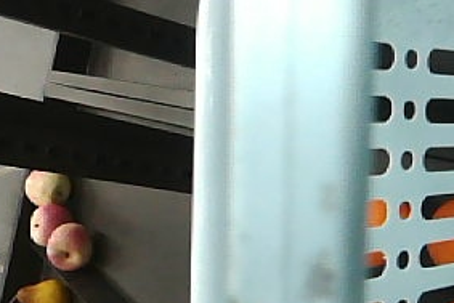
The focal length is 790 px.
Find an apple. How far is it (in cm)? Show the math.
Pixel: (68, 249)
Edges: (69, 223), (69, 270)
Apparent size = 270 - 223 = 47 px
Actual size ~ 8.1 cm
Distance from the camera = focal length * actual size / apparent size = 790 * 8.1 / 47 = 136.1 cm
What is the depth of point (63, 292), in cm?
145.8
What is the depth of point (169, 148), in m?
0.855
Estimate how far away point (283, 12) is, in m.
0.071
